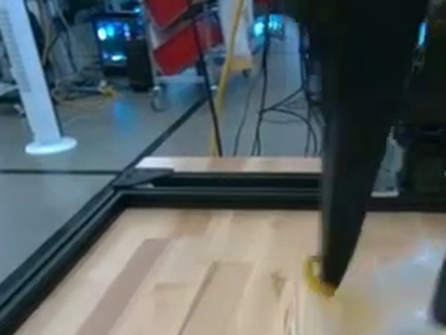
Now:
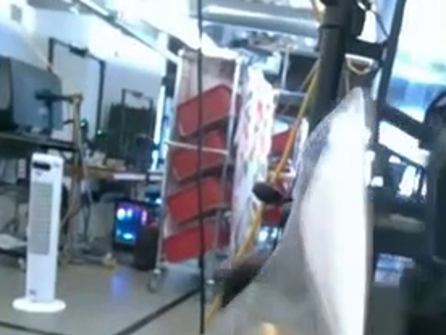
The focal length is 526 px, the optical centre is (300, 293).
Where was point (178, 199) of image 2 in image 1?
[158, 0]
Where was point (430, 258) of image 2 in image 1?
moved
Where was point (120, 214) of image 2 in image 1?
[101, 33]
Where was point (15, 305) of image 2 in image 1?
[27, 150]
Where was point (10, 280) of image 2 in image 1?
[14, 128]
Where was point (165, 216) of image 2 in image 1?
[148, 23]
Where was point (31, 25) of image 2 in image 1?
out of view
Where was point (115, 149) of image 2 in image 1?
out of view
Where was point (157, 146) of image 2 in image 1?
out of view
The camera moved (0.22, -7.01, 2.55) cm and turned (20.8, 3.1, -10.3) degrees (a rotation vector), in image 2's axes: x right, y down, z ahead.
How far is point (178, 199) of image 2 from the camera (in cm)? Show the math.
In image 1: (158, 0)
Lens distortion: small
With the camera's turn undone = (158, 0) rotated by (-20.8, -3.1, 10.3) degrees = (180, 193)
Disparity in y = 193 - 199 = -6 px, too small to triangulate
Depth ~ 378.8 cm
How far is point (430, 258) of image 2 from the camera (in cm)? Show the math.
In image 1: it moved, so can't triangulate
Depth ~ 19.3 cm
